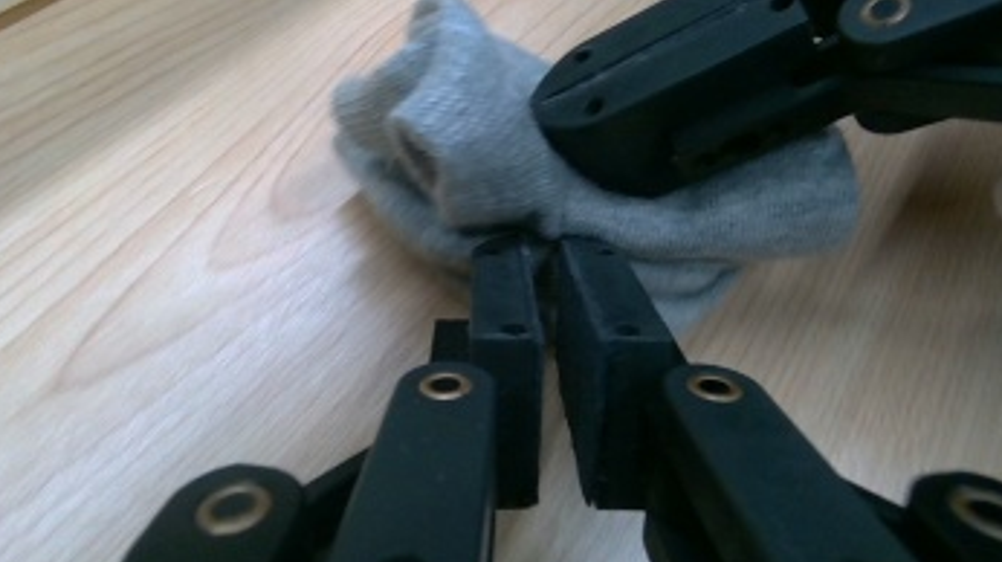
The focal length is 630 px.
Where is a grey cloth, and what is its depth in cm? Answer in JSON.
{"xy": [453, 160], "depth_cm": 8.0}
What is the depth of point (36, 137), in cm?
12.4
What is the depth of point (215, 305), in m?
0.111
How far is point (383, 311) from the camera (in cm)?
11.5
